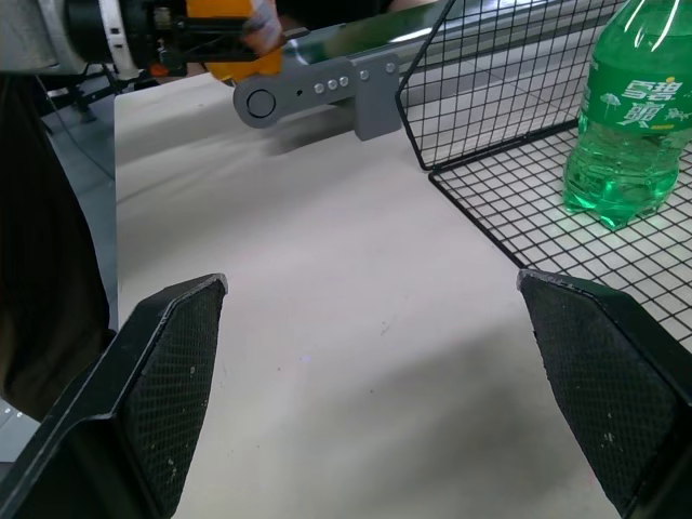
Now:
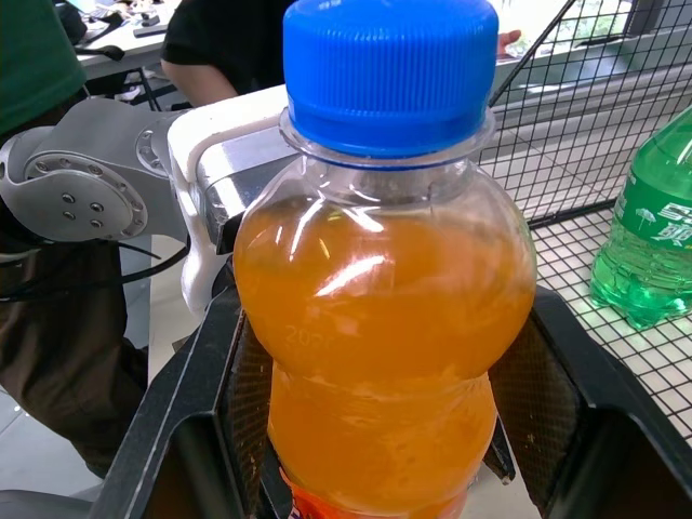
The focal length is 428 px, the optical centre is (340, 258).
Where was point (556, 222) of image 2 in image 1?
[527, 142]
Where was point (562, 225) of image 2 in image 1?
[533, 144]
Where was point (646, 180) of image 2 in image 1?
[607, 61]
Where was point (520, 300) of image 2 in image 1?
out of view
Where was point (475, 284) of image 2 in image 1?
out of view
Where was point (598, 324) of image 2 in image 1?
[573, 229]
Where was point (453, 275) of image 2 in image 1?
out of view
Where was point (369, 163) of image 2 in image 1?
out of view
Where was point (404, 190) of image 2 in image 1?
out of view
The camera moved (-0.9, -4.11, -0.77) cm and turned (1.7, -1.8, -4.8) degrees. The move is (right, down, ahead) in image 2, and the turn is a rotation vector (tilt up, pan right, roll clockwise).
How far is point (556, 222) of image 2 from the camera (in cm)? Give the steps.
Same point in image 1: (527, 142)
Lens distortion: small
With the camera's turn undone = (527, 142) rotated by (-1.7, 1.8, 4.8) degrees = (550, 171)
Shift in y = 171 - 222 = -51 px
Pixels from centre = 171 - 258 = -87 px
Depth = (focal length · move down - pixels from centre · move ahead) / shift = (428 · (-4.11) - (-87) · (-0.77)) / (-51) = (-1759.08 - 66.99) / (-51) = -1826.07 / (-51) = 35.8 cm
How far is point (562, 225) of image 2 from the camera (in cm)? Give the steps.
Same point in image 1: (533, 144)
Lens distortion: small
With the camera's turn undone = (533, 144) rotated by (-1.7, 1.8, 4.8) degrees = (556, 173)
Shift in y = 173 - 225 = -52 px
Pixels from centre = 173 - 258 = -85 px
Depth = (focal length · move down - pixels from centre · move ahead) / shift = (428 · (-4.11) - (-85) · (-0.77)) / (-52) = (-1759.08 - 65.45) / (-52) = -1824.53 / (-52) = 35.1 cm
